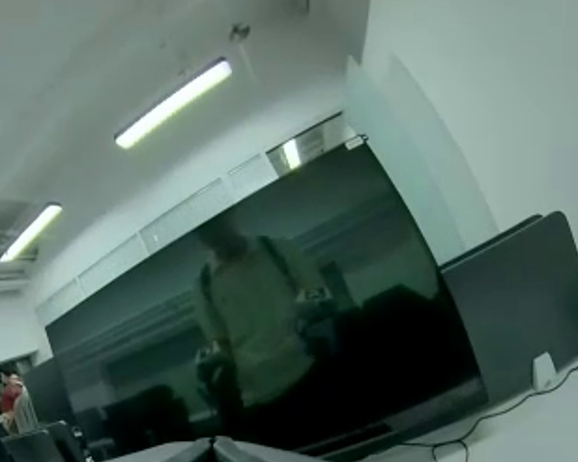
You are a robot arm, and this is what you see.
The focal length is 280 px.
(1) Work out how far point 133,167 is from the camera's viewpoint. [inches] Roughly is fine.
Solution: About 119 in from the camera.
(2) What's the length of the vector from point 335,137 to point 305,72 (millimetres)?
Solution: 764 mm or so.
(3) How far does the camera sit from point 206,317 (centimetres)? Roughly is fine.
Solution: Point 206,317 sits about 34 cm away.
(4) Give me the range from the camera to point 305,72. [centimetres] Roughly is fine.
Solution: 300 cm or so.
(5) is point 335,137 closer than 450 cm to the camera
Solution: Yes.
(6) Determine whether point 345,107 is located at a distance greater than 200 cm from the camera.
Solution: Yes.
